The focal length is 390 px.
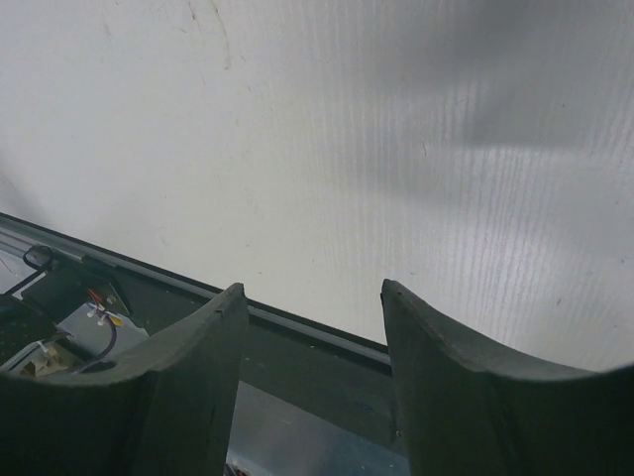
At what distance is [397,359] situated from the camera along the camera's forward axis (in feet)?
0.402

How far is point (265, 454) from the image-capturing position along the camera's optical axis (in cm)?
62.7

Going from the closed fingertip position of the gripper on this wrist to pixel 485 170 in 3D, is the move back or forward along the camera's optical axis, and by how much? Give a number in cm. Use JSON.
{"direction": "forward", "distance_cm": 2.9}

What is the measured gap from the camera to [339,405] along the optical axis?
39.1 centimetres

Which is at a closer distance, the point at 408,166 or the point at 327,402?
the point at 408,166

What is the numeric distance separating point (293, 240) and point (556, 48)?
7.38 inches

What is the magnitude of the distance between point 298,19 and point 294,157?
7.4 cm

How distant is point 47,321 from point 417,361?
0.548 m

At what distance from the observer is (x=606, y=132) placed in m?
0.146

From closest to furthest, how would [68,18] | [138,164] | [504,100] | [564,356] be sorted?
[504,100], [564,356], [68,18], [138,164]

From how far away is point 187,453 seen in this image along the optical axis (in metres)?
0.080

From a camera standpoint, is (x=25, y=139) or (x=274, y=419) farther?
(x=274, y=419)

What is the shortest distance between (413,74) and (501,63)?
0.036m

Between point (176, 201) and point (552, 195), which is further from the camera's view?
point (176, 201)

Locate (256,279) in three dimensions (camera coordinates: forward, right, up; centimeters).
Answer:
(33.3, -5.2, -3.3)

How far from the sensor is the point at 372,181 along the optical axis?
214 mm

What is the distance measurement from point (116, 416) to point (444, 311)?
0.225m

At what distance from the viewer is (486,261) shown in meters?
0.208

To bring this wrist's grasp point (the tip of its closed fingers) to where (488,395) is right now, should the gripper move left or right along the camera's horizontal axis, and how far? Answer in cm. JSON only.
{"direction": "right", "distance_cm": 2.8}

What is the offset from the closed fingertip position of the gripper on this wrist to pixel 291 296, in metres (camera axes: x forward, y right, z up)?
(0.173, -0.019, -0.029)

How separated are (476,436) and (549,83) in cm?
13.9

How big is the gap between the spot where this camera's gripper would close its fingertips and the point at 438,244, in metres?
0.099

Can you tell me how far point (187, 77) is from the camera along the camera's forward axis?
235 mm

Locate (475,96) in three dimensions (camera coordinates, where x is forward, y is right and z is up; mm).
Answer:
(162, 67, 61)

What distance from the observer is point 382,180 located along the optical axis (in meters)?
0.210

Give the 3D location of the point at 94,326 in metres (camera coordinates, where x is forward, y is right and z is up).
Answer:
(0.672, -0.390, -0.152)

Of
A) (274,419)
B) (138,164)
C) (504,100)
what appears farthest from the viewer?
(274,419)
